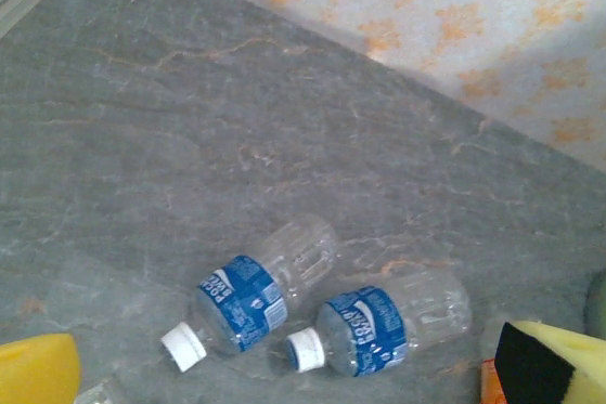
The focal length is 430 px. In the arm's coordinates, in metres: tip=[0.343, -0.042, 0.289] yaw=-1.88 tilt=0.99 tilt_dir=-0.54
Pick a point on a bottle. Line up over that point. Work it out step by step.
Bottle: at (244, 300)
Spot straight below the gripper: (173, 399)
Error right in the image ≈ 0.038 m
Error up in the image ≈ 0.064 m
Image right, in the arm's axes = (cos(yaw), sin(yaw)) = (cos(-1.88), sin(-1.88)) = (-0.304, -0.953)
Image up, in the arm's axes = (-sin(yaw), cos(yaw)) = (0.953, -0.304)
Move = error right * image right + error up * image up = 0.038 * (-0.304, -0.953) + 0.064 * (0.953, -0.304) = (0.049, -0.056) m
New position = tip + move = (0.343, -0.042) + (0.049, -0.056) = (0.392, -0.098) m
Length of the move = sqrt(0.049^2 + (-0.056)^2) = 0.074 m
Lined up already (within 0.02 m)? 0.074 >= 0.02, so no
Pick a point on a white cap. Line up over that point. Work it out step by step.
White cap: at (181, 342)
Spot straight below the gripper: (173, 399)
Error right in the image ≈ -0.002 m
Error up in the image ≈ 0.035 m
Image right, in the arm's axes = (cos(yaw), sin(yaw)) = (cos(-1.88), sin(-1.88)) = (-0.304, -0.953)
Image up, in the arm's axes = (-sin(yaw), cos(yaw)) = (0.953, -0.304)
Move = error right * image right + error up * image up = -0.002 * (-0.304, -0.953) + 0.035 * (0.953, -0.304) = (0.034, -0.009) m
New position = tip + move = (0.343, -0.042) + (0.034, -0.009) = (0.377, -0.051) m
Length of the move = sqrt(0.034^2 + (-0.009)^2) = 0.035 m
Lined up already (within 0.02 m)? 0.035 >= 0.02, so no
